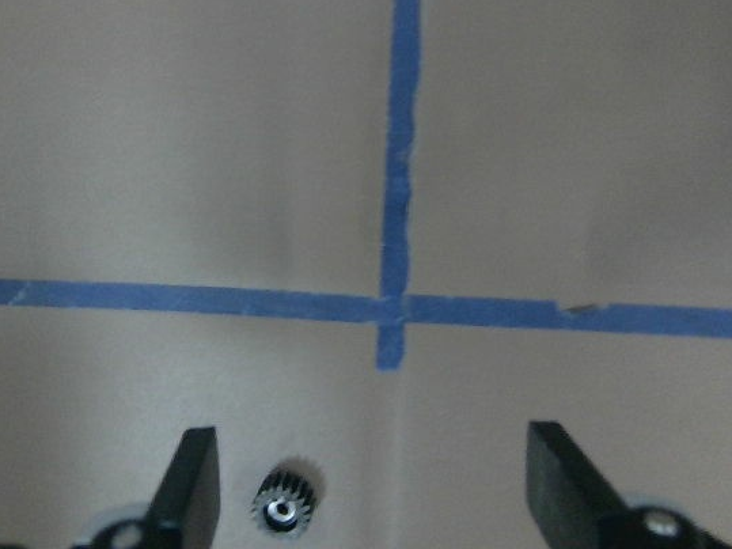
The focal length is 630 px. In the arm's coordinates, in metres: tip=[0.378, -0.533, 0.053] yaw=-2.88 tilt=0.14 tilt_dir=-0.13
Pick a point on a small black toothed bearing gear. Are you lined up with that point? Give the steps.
Small black toothed bearing gear: pixel (283, 508)
Going straight down, the gripper lands at: (381, 374)
Error right in the picture ≈ -0.037 m
Error up in the picture ≈ -0.051 m
Picture right, in the arm's axes = (cos(yaw), sin(yaw)) = (cos(-2.88), sin(-2.88)) = (-0.966, -0.259)
Picture up, in the arm's axes = (-sin(yaw), cos(yaw)) = (0.259, -0.966)
Move = error right · picture right + error up · picture up = -0.037 · (-0.966, -0.259) + (-0.051) · (0.259, -0.966) = (0.023, 0.059) m
Goal = tip + move = (0.378, -0.533) + (0.023, 0.059) = (0.401, -0.474) m
Distance to move = √(0.023² + 0.059²) = 0.063 m
Lined up (within 0.02 m)? 0.063 ≥ 0.02, so no
